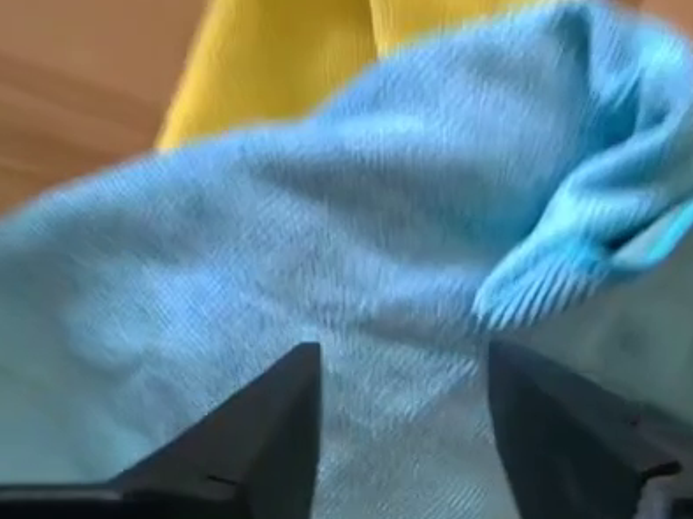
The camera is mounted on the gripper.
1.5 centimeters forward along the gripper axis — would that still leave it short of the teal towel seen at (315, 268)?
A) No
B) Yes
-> B
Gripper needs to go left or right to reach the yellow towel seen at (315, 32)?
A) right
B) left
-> B
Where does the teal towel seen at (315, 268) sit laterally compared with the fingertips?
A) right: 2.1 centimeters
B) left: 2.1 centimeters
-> B
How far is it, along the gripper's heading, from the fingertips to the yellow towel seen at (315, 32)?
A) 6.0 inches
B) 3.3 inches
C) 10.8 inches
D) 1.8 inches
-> B
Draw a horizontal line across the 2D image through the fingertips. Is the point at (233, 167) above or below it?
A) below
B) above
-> B
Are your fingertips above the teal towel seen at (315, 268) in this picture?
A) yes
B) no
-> B
